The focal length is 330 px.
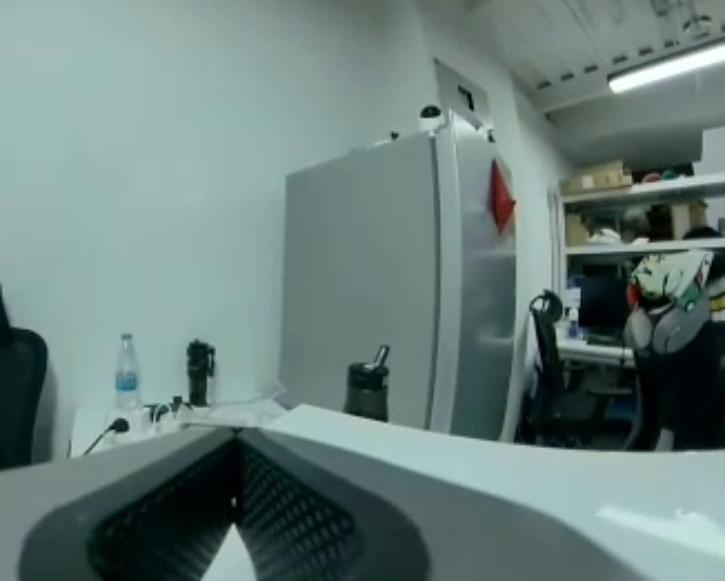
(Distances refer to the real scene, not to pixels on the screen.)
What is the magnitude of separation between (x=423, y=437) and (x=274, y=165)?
40.56 inches

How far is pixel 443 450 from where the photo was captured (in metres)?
0.300

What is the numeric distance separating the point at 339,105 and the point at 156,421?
1.321 m

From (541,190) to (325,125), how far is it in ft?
7.329

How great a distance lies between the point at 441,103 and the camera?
1406 millimetres

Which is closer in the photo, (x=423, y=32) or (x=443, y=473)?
(x=443, y=473)

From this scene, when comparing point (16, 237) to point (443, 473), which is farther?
point (16, 237)

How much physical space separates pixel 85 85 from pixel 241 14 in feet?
2.213

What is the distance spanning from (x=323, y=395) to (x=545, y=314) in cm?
154.3

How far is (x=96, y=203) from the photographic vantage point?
71.1cm

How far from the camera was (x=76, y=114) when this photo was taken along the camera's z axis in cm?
64.3

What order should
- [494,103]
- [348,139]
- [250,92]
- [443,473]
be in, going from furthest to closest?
1. [494,103]
2. [348,139]
3. [250,92]
4. [443,473]

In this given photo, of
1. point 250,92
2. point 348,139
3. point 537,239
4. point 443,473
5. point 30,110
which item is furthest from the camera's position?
point 537,239

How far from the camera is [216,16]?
36.13 inches

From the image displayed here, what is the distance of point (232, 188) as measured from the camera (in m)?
0.995

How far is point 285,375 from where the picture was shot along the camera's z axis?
102.6 cm

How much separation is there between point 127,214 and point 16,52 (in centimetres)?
64.8

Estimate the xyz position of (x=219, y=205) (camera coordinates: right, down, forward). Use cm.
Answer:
(-44.2, -27.0, 96.8)

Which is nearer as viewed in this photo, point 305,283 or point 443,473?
point 443,473

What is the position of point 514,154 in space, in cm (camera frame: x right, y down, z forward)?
(91.4, -75.0, 191.0)

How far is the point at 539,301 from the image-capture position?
6.893ft

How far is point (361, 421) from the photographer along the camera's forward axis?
13.69 inches

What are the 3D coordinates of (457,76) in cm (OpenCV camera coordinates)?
(51.6, -100.6, 151.6)
